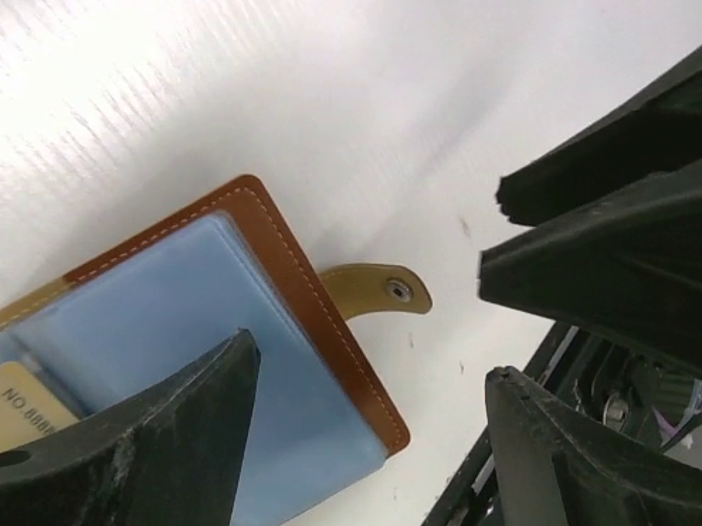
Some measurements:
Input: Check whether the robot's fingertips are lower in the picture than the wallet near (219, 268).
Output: Yes
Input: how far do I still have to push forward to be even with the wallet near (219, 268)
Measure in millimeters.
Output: About 25 millimeters
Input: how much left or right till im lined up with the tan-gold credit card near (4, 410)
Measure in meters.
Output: Left by 0.089 meters
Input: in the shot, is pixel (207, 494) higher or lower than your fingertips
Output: Lower
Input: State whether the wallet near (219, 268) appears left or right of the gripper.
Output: Left
